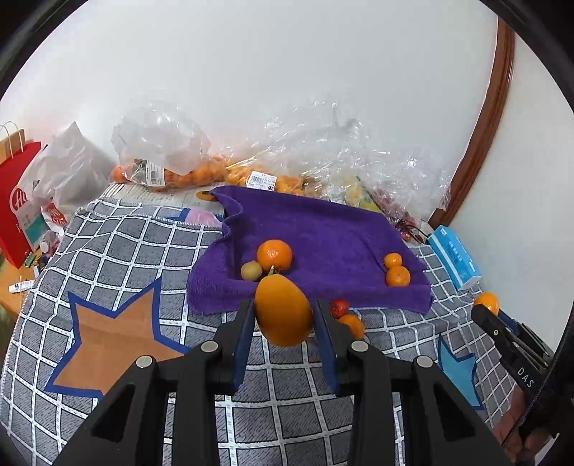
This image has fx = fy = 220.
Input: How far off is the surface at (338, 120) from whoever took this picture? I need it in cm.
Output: Its depth is about 43.7 centimeters.
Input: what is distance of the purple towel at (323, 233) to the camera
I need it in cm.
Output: I'd say 38.5 centimeters.
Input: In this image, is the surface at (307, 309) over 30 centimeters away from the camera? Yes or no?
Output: no
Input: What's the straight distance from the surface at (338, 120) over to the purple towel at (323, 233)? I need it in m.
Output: Looks like 0.280 meters.
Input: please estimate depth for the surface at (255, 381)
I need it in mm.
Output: The camera is 175 millimeters from the surface at (255, 381).
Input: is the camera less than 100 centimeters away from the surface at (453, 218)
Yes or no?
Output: yes
